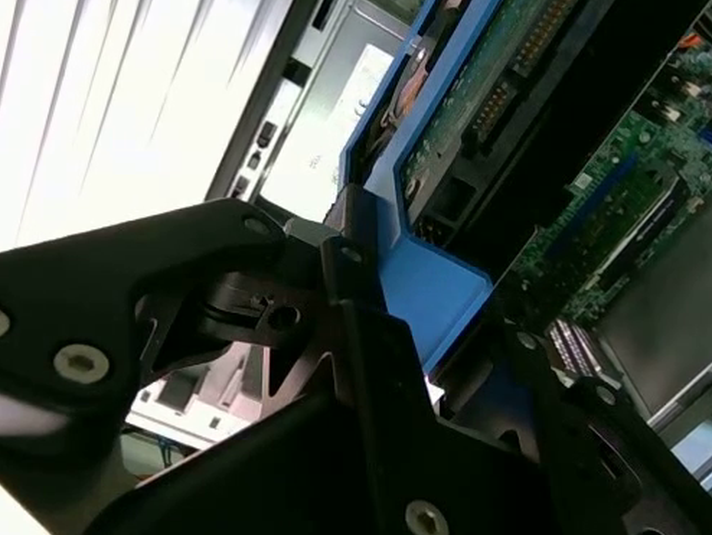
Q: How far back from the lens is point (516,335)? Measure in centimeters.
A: 12.2
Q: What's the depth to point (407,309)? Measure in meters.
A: 0.129
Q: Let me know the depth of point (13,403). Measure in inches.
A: 2.4
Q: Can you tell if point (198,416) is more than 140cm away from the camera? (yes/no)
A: No
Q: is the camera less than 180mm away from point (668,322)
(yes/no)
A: No
